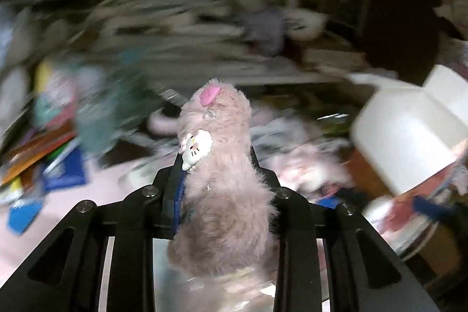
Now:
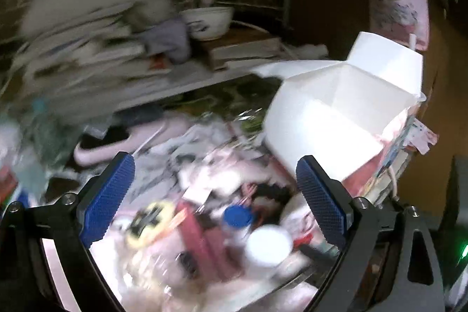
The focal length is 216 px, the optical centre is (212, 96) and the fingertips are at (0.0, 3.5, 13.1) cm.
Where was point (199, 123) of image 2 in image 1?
[282, 117]
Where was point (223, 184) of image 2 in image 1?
[310, 179]
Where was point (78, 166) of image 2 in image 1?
[153, 133]
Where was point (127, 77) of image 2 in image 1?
[223, 55]
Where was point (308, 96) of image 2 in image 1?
[403, 107]
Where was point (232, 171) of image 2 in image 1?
[317, 168]
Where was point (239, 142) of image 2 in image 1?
[320, 144]
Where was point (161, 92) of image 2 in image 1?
[257, 78]
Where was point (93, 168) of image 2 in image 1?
[171, 139]
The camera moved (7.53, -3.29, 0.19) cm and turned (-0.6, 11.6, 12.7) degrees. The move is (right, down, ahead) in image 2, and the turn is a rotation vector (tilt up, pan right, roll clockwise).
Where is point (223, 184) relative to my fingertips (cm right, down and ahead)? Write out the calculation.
Match in image 1: (310, 179)
Lens distortion: too large to triangulate
Depth by eye ~ 24.1 cm
Right of the camera ~ 1.2 cm
Down from the camera ~ 10.4 cm
Offset = (right, down, depth) - fingertips = (1.2, 10.4, 24.1) - (0.0, 3.5, 13.1) = (1.2, 6.9, 11.0) cm
Would the fingertips close on that exact spot? no
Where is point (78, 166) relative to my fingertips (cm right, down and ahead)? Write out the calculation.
Match in image 1: (153, 133)
Lens distortion: too large to triangulate
Depth by eye ~ 26.7 cm
Right of the camera ~ -20.2 cm
Down from the camera ~ 10.6 cm
Offset = (right, down, depth) - fingertips = (-20.2, 10.6, 26.7) - (0.0, 3.5, 13.1) = (-20.2, 7.1, 13.6) cm
Would the fingertips close on that exact spot? no
